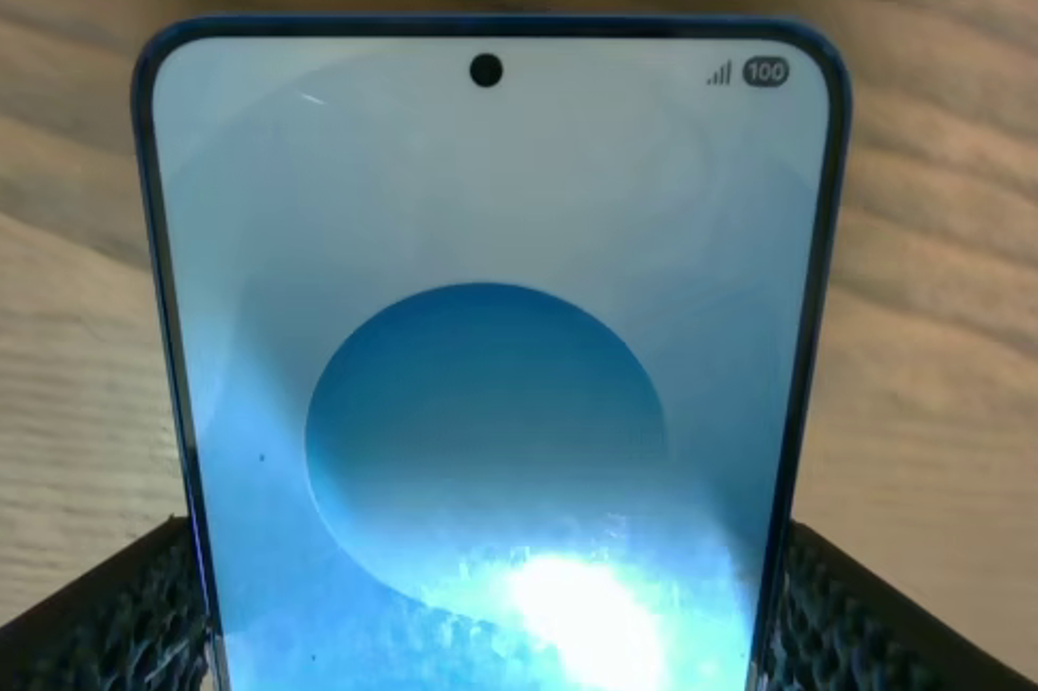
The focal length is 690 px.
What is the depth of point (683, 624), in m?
0.09
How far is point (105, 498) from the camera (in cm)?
12.4
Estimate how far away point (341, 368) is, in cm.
7.7
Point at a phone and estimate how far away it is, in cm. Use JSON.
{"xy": [492, 209], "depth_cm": 7.1}
